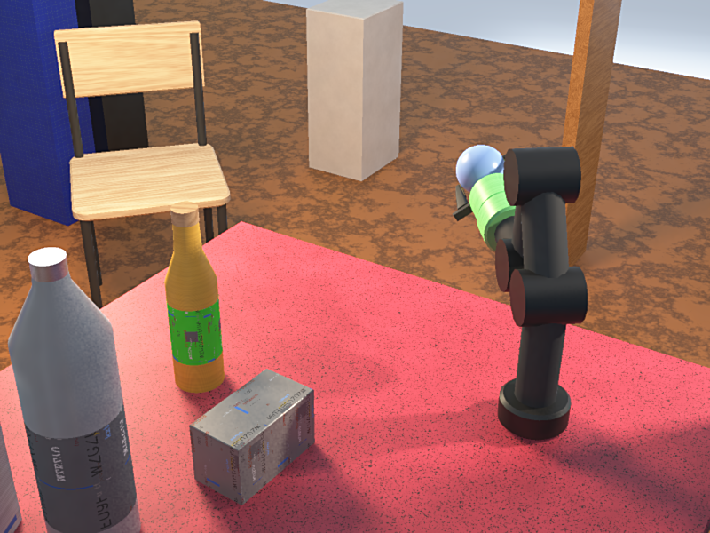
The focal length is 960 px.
From the viewpoint of this shot, is the box at column 252, row 435 under 50 cm away? Answer yes or no.
Answer: No.
Which is nearest the camera out of the bottle at column 73, row 404 and the ball at column 477, row 165? Tell me briefly.
Answer: Closer: the bottle
When you look at this picture and think about how far things are from the camera, which would you say is nearer, the spot at pixel column 224, row 427 or the spot at pixel column 202, row 388? Answer in a sentence.
Answer: The spot at pixel column 224, row 427 is closer.
depth from camera for the spot at pixel column 563, row 496
Tell me briefly.
Answer: Maybe 99.2 cm.
The spot at pixel column 100, row 302 — depth? Tell me briefly.
Answer: Close to 278.0 cm.
